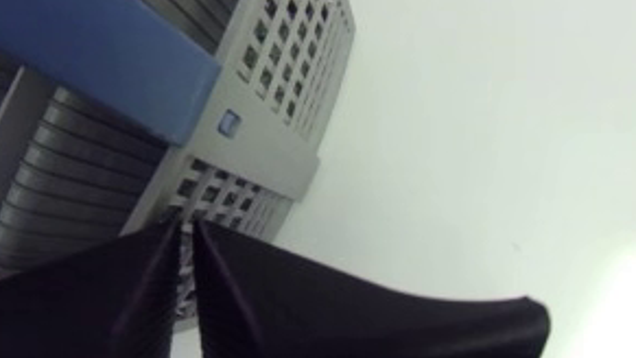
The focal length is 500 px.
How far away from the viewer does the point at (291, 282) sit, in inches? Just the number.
2.6
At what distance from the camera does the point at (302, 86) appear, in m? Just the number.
0.162
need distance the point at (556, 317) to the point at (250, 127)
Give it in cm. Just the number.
14.7
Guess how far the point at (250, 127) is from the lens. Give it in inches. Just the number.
5.2
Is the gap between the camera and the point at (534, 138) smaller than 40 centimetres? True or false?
True
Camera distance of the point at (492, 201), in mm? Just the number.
194
